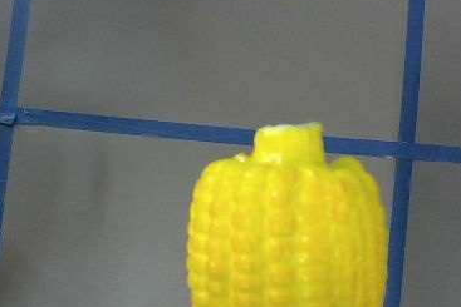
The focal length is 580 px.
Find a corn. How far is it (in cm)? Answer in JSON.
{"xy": [287, 226], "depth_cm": 12.6}
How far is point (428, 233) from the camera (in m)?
0.35
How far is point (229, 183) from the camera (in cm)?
13.2
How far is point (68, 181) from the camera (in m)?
0.35
